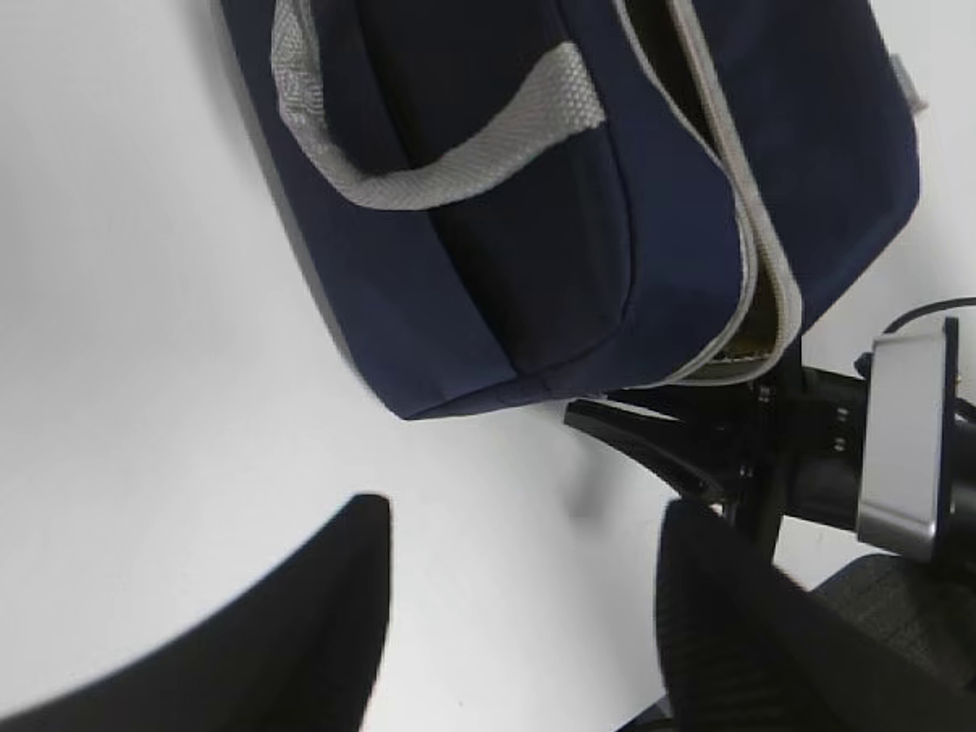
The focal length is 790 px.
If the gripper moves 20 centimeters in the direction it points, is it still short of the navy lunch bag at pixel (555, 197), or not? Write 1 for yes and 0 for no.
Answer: 0
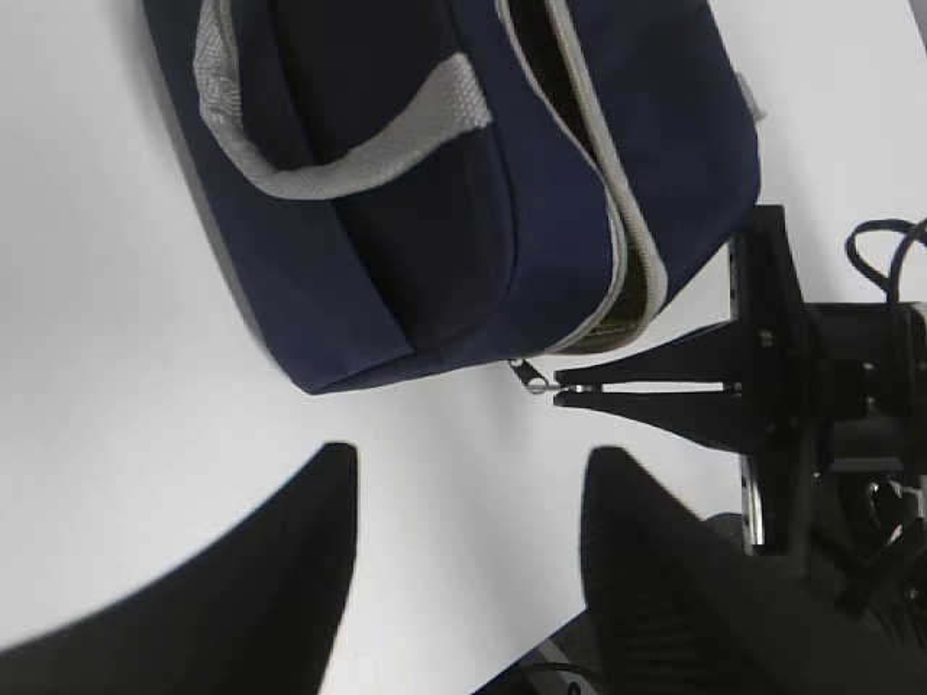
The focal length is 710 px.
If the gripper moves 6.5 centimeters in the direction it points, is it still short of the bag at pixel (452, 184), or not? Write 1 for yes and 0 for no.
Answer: 1
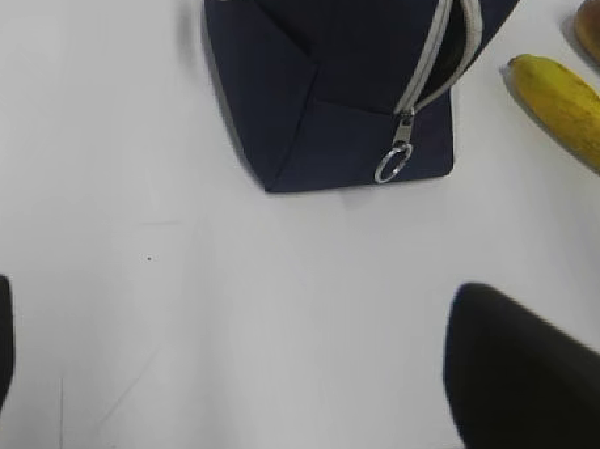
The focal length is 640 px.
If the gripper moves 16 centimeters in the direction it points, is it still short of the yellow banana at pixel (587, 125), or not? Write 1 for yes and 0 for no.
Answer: 1
